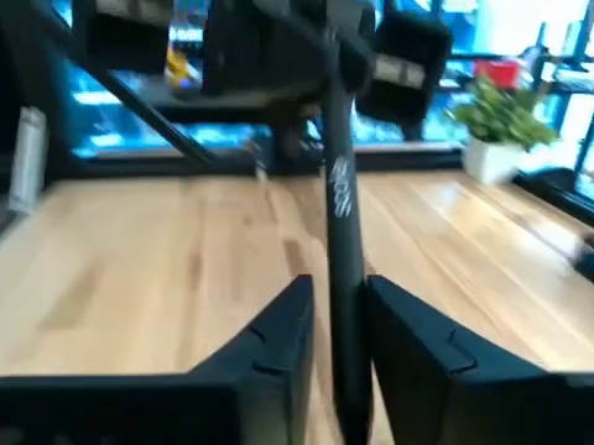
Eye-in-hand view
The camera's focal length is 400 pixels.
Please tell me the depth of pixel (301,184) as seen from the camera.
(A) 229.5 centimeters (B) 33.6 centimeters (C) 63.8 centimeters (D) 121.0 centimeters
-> C
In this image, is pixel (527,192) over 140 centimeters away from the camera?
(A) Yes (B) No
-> B
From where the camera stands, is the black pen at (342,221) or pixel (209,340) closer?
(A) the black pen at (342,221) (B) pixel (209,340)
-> A
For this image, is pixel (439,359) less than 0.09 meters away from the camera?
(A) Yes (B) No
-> A
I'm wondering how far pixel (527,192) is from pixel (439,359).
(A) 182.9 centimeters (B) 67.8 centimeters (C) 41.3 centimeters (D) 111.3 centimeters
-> B
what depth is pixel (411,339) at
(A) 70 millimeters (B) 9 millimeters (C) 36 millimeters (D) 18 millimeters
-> A
